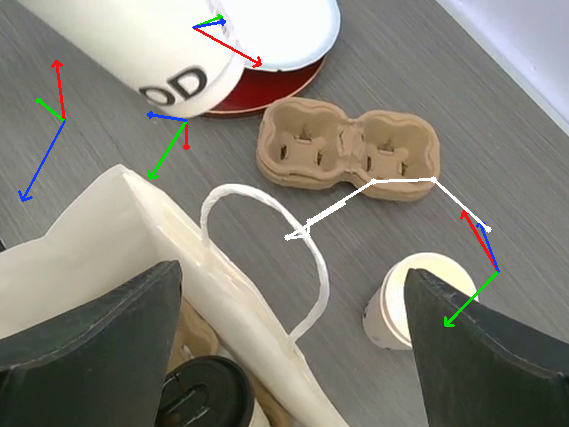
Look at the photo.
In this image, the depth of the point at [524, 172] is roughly 24.8 inches.
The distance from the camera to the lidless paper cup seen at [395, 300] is 16.1 inches.
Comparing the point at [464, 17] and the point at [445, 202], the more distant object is the point at [464, 17].
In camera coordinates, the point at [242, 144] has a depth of 23.4 inches.
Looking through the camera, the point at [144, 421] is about 4.6 inches away.
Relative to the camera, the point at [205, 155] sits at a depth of 22.9 inches.
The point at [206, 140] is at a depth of 23.3 inches.
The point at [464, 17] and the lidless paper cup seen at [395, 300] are 21.2 inches apart.
